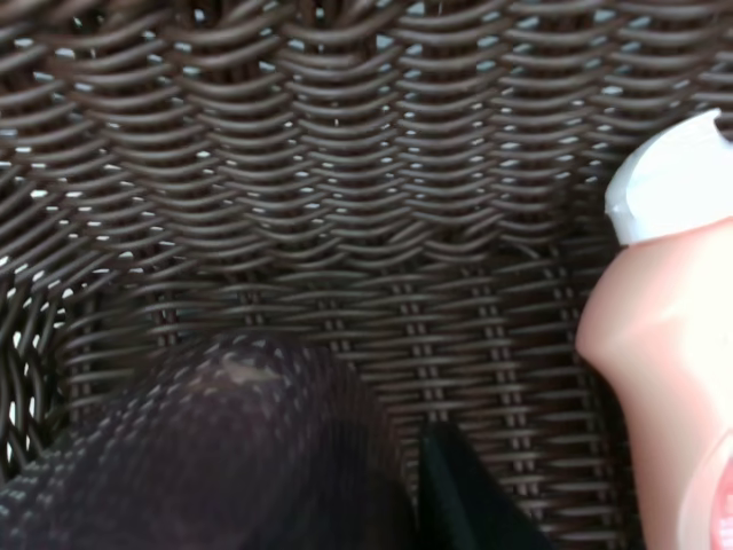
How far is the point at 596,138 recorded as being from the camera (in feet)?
0.53

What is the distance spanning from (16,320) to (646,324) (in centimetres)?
15.3

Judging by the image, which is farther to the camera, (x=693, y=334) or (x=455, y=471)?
(x=693, y=334)

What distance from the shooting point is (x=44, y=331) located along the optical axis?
0.627ft

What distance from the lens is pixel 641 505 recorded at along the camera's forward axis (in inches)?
6.08

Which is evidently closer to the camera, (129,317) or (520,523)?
(520,523)

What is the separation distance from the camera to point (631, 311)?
0.14 meters

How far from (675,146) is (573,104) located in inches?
0.92

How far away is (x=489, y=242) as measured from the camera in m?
0.20

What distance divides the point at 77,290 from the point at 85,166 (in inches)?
1.99

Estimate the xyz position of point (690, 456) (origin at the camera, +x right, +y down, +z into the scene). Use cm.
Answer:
(6.3, 3.5, 14.0)

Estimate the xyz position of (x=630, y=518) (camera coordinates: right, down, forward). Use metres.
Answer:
(0.067, 0.062, 0.183)

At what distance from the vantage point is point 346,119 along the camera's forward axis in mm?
150

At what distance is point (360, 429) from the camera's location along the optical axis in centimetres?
11.0

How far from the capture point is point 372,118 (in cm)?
14.9

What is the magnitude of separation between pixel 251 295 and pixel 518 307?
7.5 centimetres

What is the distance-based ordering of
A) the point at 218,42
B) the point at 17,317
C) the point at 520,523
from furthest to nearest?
the point at 17,317
the point at 218,42
the point at 520,523

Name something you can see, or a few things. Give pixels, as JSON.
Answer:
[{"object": "purplish-brown cup", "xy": [196, 460]}]
